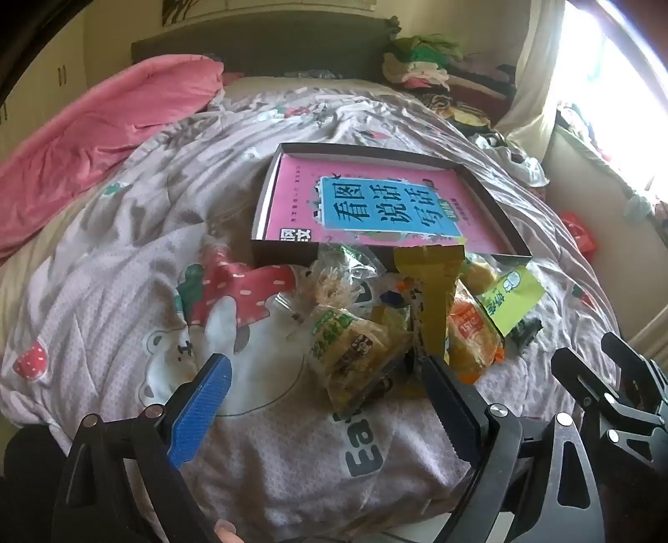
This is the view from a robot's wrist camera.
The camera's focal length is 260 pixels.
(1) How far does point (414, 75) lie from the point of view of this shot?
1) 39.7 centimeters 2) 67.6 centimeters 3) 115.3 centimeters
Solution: 3
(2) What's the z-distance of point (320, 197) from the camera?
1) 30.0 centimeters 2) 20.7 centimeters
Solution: 1
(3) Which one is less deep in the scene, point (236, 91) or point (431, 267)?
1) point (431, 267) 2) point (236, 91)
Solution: 1
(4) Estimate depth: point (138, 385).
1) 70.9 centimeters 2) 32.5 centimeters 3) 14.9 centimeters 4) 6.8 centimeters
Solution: 3
